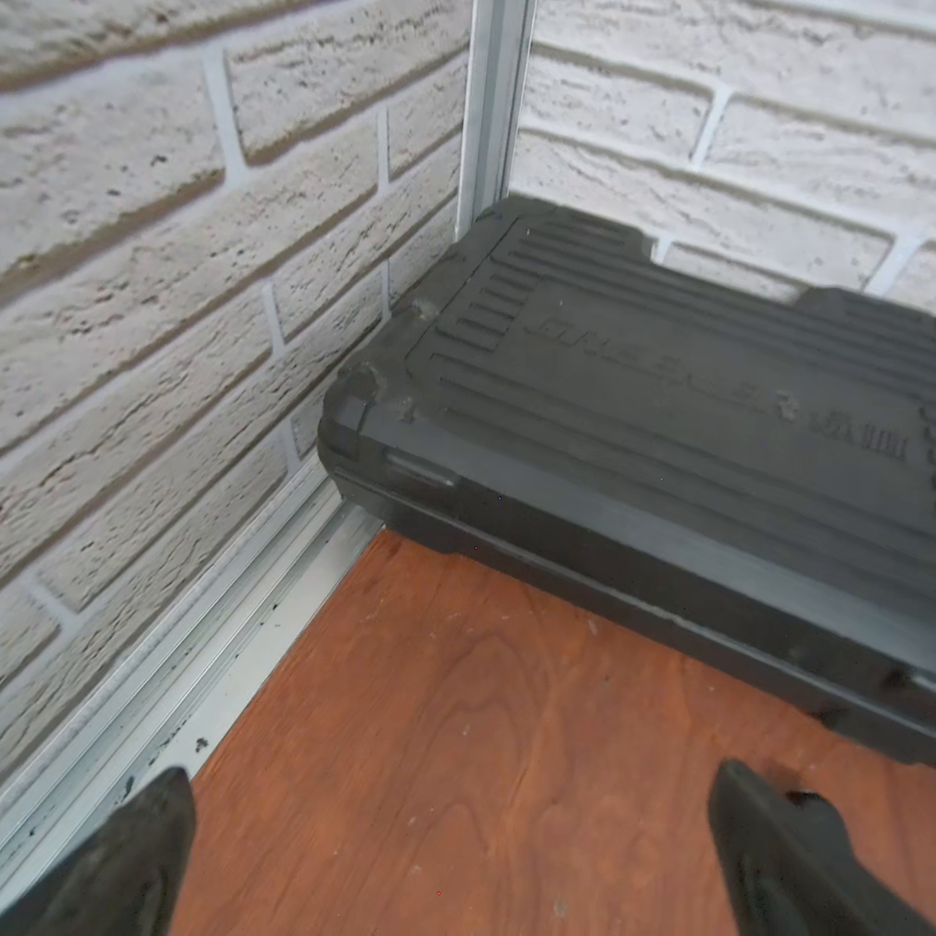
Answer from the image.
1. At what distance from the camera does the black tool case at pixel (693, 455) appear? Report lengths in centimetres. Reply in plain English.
About 25.5 centimetres.
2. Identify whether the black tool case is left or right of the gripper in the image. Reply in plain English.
The answer is right.
